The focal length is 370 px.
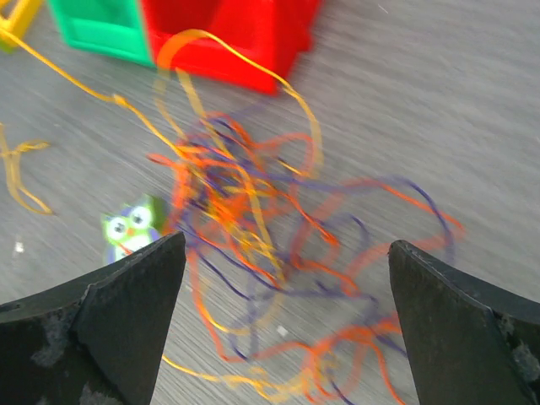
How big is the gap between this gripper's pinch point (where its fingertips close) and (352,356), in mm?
118

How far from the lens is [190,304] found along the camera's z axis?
277 millimetres

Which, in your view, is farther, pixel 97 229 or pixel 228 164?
pixel 97 229

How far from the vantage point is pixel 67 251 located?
338mm

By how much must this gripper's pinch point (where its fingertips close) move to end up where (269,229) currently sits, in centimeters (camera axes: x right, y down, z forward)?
(-0.6, 0.2, 11.9)

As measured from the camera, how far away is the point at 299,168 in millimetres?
272

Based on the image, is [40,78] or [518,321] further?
[40,78]

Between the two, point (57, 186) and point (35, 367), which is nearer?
point (35, 367)

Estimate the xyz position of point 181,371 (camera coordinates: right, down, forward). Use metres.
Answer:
(-0.063, 0.122, 0.265)

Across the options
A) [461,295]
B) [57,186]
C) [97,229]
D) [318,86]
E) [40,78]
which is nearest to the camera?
[461,295]

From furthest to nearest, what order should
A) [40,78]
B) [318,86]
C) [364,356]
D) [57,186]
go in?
[40,78] > [57,186] > [318,86] > [364,356]

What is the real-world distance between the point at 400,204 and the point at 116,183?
246 millimetres

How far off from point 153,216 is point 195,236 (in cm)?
3.6

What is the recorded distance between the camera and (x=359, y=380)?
219 mm

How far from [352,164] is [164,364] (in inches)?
7.86

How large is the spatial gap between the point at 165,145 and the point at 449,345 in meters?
0.287

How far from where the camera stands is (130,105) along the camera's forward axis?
357 mm

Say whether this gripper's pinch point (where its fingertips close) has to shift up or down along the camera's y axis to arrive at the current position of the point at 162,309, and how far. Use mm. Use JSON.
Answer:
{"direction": "down", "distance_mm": 19}

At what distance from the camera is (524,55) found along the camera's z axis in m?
0.230

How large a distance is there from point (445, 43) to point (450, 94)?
4.2 centimetres

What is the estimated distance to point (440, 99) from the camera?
0.244 meters

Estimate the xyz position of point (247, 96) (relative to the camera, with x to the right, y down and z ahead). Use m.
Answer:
(-0.018, -0.088, 0.307)

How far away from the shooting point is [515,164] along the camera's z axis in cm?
21.6

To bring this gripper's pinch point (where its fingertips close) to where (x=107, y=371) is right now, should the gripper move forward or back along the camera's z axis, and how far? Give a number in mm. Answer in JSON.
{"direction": "back", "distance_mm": 58}

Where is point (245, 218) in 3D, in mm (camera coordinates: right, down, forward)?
(-18, 12, 278)

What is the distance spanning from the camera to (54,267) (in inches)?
13.34
